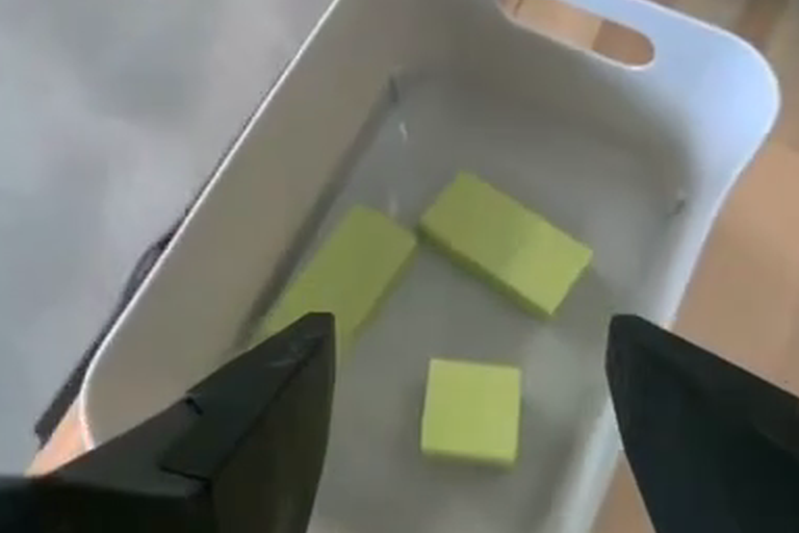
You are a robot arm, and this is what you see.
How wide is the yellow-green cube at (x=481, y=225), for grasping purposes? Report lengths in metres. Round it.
0.03
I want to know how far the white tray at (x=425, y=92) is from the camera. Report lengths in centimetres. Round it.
29
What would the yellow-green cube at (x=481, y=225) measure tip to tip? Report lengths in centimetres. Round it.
6
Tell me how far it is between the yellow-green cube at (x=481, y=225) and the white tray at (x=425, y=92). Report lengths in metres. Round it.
0.07
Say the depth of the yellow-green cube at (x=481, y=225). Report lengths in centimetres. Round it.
26
